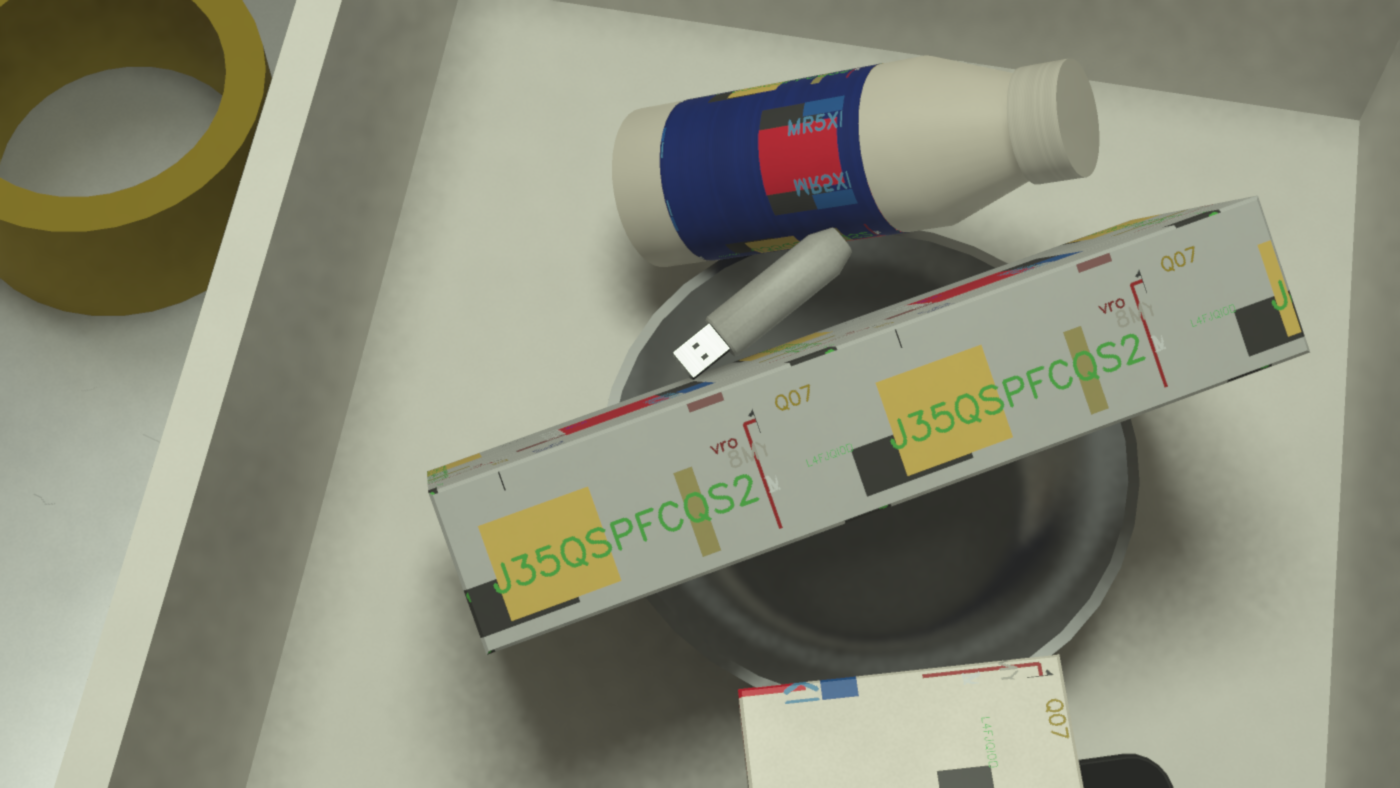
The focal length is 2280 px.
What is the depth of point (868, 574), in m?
0.620
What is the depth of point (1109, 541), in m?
0.597
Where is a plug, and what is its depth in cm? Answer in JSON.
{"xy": [765, 301], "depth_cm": 56.9}
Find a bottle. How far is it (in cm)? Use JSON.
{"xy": [846, 155], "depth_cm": 57.9}
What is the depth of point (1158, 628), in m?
0.618
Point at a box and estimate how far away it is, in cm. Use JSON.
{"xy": [862, 417], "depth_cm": 50.3}
